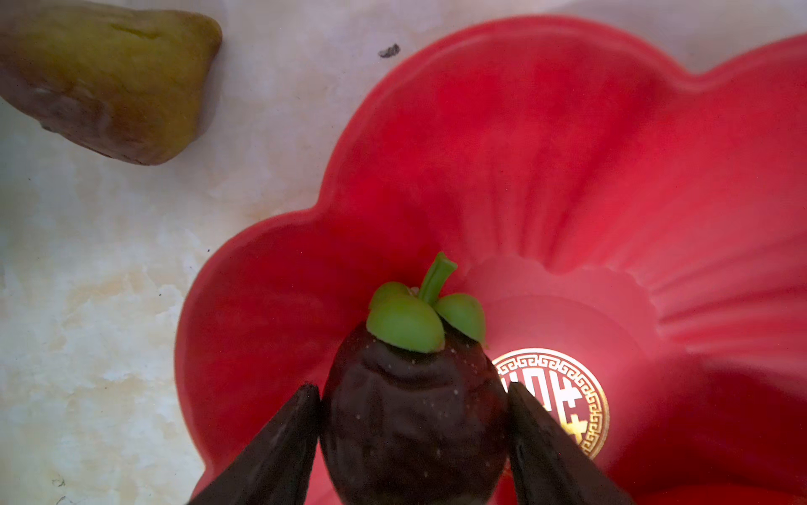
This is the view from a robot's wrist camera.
If the brown fig at (110,83) slid straight away from the gripper, which way would it move across this image, left or right? Answer in JSON.
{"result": "left"}
Which would a vertical shutter slit moving right-to-left across the frame expose last, the dark fruit at (415,440) or the brown fig at (110,83)? Answer in JSON.
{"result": "the brown fig"}
